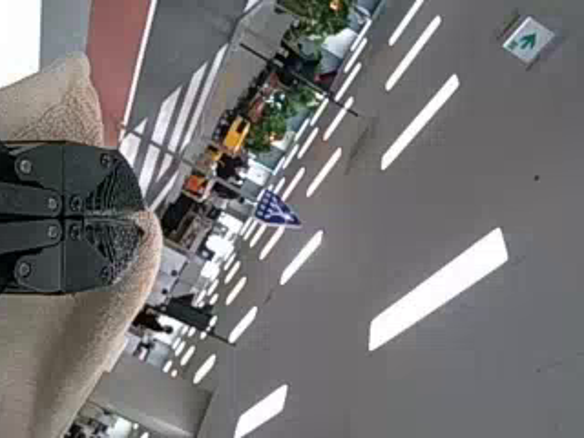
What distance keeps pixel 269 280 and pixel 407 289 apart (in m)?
4.880

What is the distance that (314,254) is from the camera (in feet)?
18.872

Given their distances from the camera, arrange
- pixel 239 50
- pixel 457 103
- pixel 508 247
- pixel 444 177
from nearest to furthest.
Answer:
pixel 508 247 < pixel 444 177 < pixel 457 103 < pixel 239 50

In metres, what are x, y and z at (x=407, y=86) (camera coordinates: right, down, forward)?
(1.645, -1.886, 5.666)

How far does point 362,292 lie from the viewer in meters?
3.663

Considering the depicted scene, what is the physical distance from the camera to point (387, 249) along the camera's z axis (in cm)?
361.5

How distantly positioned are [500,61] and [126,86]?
327.6 centimetres

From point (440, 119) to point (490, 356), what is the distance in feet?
8.784

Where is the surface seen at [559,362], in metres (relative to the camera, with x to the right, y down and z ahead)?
(1.068, 0.574, 1.609)

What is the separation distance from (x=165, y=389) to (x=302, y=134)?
8.301 m

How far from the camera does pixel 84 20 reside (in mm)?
2270

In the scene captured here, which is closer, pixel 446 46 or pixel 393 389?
pixel 393 389

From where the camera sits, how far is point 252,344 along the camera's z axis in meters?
6.393

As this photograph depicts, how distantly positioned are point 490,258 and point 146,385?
6.649 metres

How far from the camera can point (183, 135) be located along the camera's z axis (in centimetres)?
675.4

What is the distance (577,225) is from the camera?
1859mm

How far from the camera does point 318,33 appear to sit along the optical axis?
28.826ft

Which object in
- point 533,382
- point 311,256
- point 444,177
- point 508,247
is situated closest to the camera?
point 533,382

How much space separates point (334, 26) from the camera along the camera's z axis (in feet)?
28.882

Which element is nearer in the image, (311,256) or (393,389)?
(393,389)

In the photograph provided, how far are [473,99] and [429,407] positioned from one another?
2.633m

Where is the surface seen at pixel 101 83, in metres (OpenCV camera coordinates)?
(-1.487, -1.061, 3.006)

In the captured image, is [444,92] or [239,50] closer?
[444,92]
